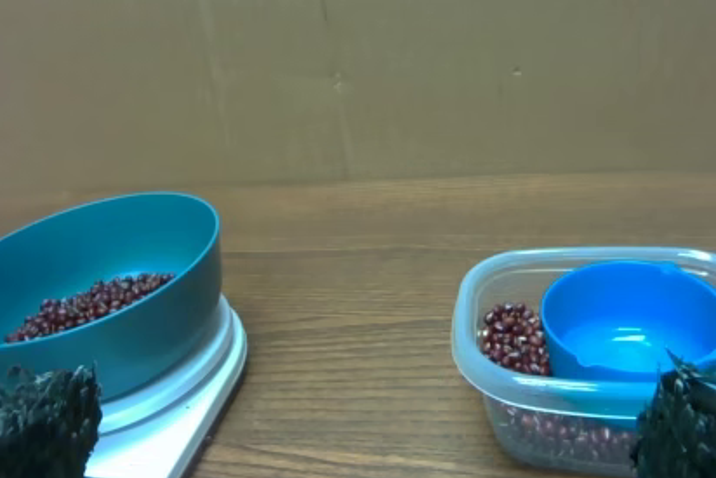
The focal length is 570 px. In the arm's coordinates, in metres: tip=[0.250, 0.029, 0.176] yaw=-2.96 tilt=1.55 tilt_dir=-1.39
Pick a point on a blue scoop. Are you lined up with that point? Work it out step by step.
Blue scoop: pixel (628, 310)
Spot straight below the gripper: below the image
Gap right in the image ~ 0.126 m
Gap up in the image ~ 0.189 m
Image right, in the arm's axes = (cos(yaw), sin(yaw)) = (cos(-2.96), sin(-2.96)) = (-0.984, -0.181)
Image up, in the arm's axes = (-sin(yaw), cos(yaw)) = (0.181, -0.984)
Move = gap right * image right + gap up * image up = 0.126 * (-0.984, -0.181) + 0.189 * (0.181, -0.984) = (-0.090, -0.209) m
Goal = tip + move = (0.250, 0.029) + (-0.090, -0.209) = (0.160, -0.180) m
Length of the move = sqrt((-0.090)**2 + (-0.209)**2) = 0.228 m
Lined up (within 0.02 m)? 0.228 >= 0.02, so no
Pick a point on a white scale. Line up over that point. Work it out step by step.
White scale: pixel (160, 419)
Spot straight below the gripper: below the image
Gap right in the image ~ -0.144 m
Gap up in the image ~ 0.160 m
Image right, in the arm's axes = (cos(yaw), sin(yaw)) = (cos(-2.96), sin(-2.96)) = (-0.984, -0.181)
Image up, in the arm's axes = (-sin(yaw), cos(yaw)) = (0.181, -0.984)
Move = gap right * image right + gap up * image up = -0.144 * (-0.984, -0.181) + 0.160 * (0.181, -0.984) = (0.171, -0.131) m
Goal = tip + move = (0.250, 0.029) + (0.171, -0.131) = (0.421, -0.102) m
Length of the move = sqrt(0.171**2 + (-0.131)**2) = 0.215 m
Lined up before moving (within 0.02 m)? 0.215 >= 0.02, so no
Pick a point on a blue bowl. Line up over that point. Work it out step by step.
Blue bowl: pixel (148, 232)
Spot straight below the gripper: below the image
Gap right in the image ~ -0.187 m
Gap up in the image ~ 0.295 m
Image right, in the arm's axes = (cos(yaw), sin(yaw)) = (cos(-2.96), sin(-2.96)) = (-0.984, -0.181)
Image up, in the arm's axes = (-sin(yaw), cos(yaw)) = (0.181, -0.984)
Move = gap right * image right + gap up * image up = -0.187 * (-0.984, -0.181) + 0.295 * (0.181, -0.984) = (0.237, -0.256) m
Goal = tip + move = (0.250, 0.029) + (0.237, -0.256) = (0.487, -0.227) m
Length of the move = sqrt(0.237**2 + (-0.256)**2) = 0.349 m
Lined up before moving (within 0.02 m)? 0.349 >= 0.02, so no
